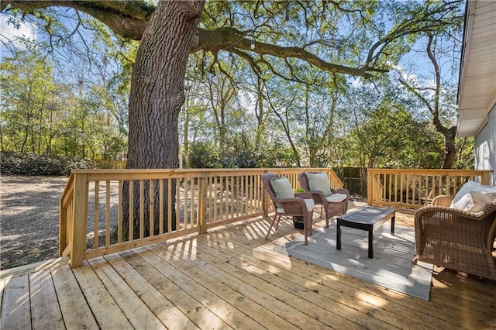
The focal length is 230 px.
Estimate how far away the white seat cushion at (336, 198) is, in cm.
412.9
